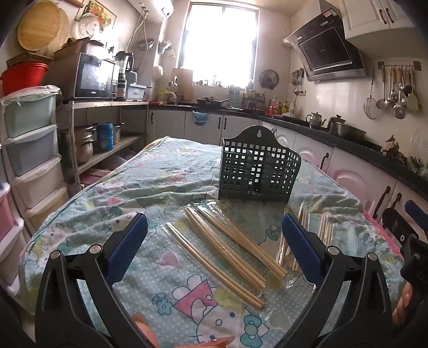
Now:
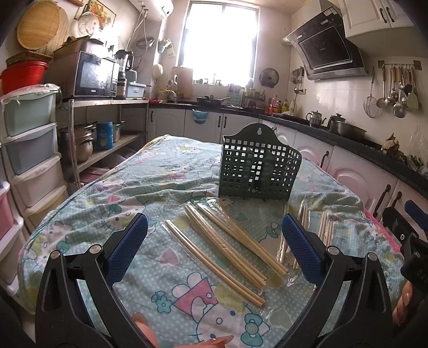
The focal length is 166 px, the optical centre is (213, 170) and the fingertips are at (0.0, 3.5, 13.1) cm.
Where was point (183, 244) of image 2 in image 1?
[183, 246]
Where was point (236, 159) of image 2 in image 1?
[236, 162]
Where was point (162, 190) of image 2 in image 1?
[162, 192]
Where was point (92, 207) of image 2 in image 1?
[92, 209]
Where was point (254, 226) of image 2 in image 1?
[254, 229]
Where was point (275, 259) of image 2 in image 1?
[274, 262]
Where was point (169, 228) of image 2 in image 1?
[170, 230]
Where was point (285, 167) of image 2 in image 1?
[284, 170]
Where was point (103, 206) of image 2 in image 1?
[103, 208]
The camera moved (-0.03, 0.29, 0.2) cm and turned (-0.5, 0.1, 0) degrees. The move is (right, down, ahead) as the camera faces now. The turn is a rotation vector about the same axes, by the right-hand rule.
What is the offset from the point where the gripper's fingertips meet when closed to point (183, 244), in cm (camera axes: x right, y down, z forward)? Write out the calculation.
Same point in image 1: (183, 246)
Lens distortion: small
Without the rotation = (183, 246) rotated by (0.5, -0.1, 0) degrees = (183, 244)
Disparity in x = 183 - 183 = 0 px, too small to triangulate
Estimated depth: about 22.1 cm
Right of the camera: about -4.4 cm
Down from the camera: about 10.7 cm
Offset = (right, down, depth) - fingertips = (-4.4, 10.7, 22.1) - (0.0, 3.5, 13.1) = (-4.4, 7.2, 9.0) cm
Between the fingers? no
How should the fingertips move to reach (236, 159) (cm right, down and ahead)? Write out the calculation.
Same point in image 1: (236, 162)
Lens distortion: small
Without the rotation = (236, 162) rotated by (0.5, -0.1, 0) degrees = (236, 161)
Disparity in y = 161 - 159 = 2 px, too small to triangulate
Estimated depth: about 33.5 cm
Right of the camera = (x - centre x) * depth / focal length = (236 - 213) * 33.5 / 166 = 4.6 cm
Down from the camera = (y - centre y) * depth / focal length = (159 - 170) * 33.5 / 166 = -2.2 cm
Offset = (right, down, depth) - fingertips = (4.6, -2.2, 33.5) - (0.0, 3.5, 13.1) = (4.6, -5.7, 20.4) cm
Between the fingers? no
